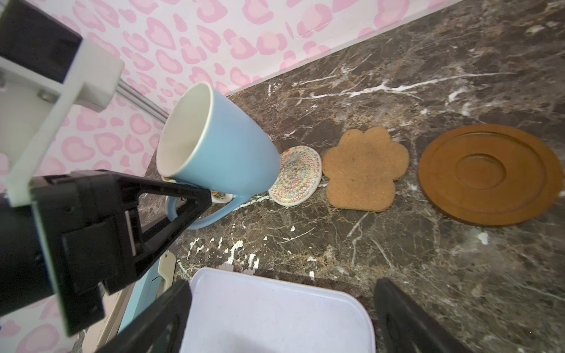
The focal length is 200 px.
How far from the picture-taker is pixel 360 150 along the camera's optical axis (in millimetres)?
295

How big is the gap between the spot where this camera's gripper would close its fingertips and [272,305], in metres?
0.220

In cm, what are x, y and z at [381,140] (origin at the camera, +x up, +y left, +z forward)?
(4.8, -14.5, 28.4)

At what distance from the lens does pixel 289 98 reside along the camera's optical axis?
435 mm

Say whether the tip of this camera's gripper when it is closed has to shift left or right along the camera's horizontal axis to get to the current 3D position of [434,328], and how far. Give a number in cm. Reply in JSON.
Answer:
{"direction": "right", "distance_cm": 4.9}

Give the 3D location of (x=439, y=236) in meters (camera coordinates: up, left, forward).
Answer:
(-0.062, -0.175, 0.218)

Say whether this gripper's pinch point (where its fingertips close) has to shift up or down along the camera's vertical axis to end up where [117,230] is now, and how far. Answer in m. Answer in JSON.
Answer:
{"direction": "up", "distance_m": 0.022}

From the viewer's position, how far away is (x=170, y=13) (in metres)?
0.444

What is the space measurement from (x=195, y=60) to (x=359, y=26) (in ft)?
1.364

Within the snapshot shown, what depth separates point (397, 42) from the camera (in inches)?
13.49

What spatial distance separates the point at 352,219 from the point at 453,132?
0.509 feet

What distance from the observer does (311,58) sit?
452mm

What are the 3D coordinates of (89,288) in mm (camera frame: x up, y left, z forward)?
(-49, 90, 93)

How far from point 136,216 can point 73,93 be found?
72 millimetres

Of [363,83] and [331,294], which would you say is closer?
[331,294]

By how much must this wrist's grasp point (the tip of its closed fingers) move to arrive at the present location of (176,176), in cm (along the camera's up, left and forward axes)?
(5.0, 8.0, 6.1)

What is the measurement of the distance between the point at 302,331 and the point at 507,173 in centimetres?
28.0

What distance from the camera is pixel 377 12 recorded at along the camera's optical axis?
37.7cm

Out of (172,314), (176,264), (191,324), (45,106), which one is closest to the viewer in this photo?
(172,314)

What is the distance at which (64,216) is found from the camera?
8.6 centimetres

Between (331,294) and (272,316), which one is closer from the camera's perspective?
(331,294)

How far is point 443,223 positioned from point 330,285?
14.7 cm

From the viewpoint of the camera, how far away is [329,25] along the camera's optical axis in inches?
16.15

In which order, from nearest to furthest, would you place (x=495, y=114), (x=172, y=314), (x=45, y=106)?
(x=172, y=314)
(x=45, y=106)
(x=495, y=114)

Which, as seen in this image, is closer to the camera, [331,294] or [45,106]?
[45,106]

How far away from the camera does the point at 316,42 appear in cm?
44.3

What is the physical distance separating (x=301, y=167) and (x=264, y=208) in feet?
0.315
